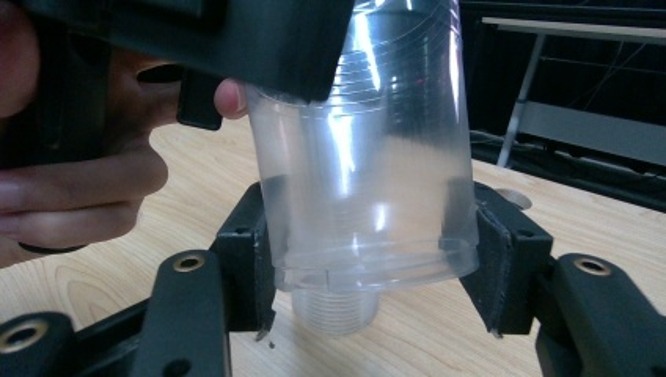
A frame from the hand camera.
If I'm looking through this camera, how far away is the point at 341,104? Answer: 0.074 meters
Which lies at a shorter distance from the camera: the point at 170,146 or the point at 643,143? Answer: the point at 170,146
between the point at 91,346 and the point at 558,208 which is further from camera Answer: the point at 558,208
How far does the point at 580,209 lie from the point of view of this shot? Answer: 0.411 meters
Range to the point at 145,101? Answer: 0.157 meters
